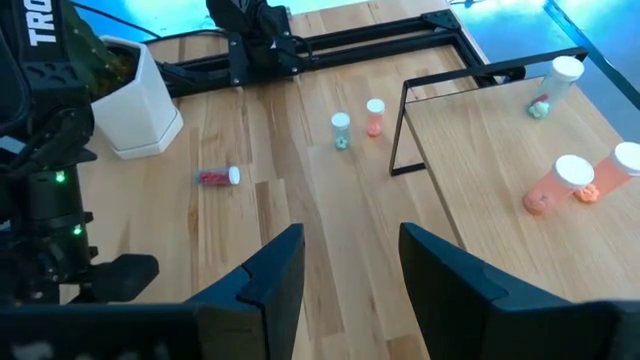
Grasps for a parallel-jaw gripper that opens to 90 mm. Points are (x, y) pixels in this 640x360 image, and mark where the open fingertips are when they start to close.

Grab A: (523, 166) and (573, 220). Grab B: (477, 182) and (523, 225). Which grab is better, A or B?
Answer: A

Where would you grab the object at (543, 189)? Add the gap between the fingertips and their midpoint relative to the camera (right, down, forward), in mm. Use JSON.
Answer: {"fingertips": [[529, 168], [581, 208]], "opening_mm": 48, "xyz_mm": [190, 6, 267]}

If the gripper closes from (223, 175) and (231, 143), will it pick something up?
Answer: No

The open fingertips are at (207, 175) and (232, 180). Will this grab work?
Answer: No

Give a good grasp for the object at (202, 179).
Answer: [[218, 190], [221, 166]]

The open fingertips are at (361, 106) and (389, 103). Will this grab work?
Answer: No

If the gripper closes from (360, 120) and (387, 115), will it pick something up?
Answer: Yes

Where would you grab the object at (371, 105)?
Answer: [[360, 117], [389, 119]]

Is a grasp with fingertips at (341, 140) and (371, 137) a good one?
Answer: No

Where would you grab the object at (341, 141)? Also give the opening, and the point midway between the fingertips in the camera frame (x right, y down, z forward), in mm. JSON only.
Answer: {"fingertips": [[326, 133], [355, 131]], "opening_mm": 45, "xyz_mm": [21, -74, 494]}

